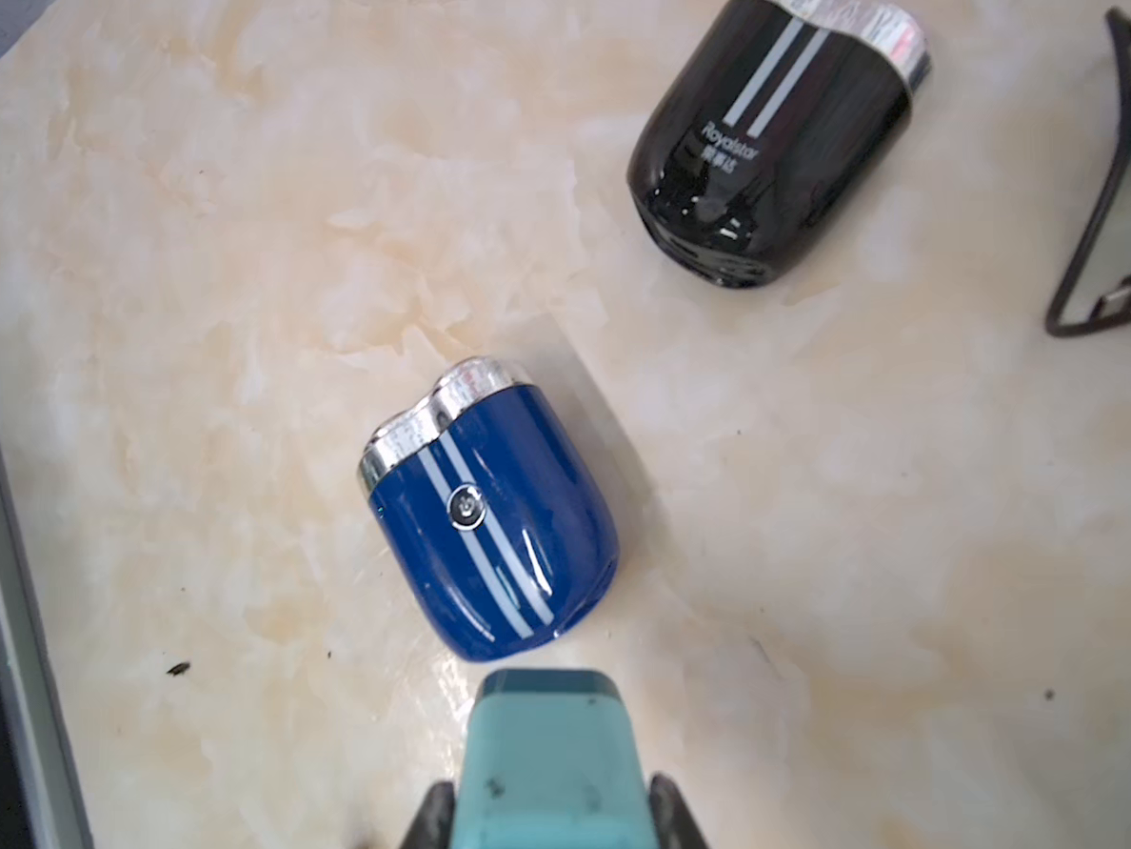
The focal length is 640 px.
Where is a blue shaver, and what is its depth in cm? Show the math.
Position in the image: (491, 521)
Edge pixels: (425, 395), (559, 637)
Apparent size = sqrt((559 - 425)^2 + (637 - 395)^2) = 277 px
Actual size: about 6.7 cm
Depth = focal length * actual size / apparent size = 640 * 6.7 / 277 = 15.5 cm
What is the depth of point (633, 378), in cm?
18.5
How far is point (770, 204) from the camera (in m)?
0.150
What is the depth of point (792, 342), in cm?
17.3
